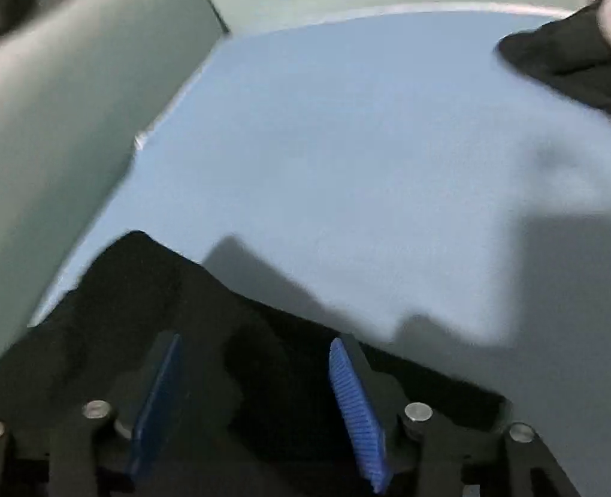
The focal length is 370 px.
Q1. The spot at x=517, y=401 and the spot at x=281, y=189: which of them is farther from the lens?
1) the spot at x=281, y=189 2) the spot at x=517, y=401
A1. 1

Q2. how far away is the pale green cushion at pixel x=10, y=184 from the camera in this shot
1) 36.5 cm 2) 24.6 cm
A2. 2

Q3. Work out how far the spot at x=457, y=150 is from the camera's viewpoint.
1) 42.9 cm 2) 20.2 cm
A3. 2

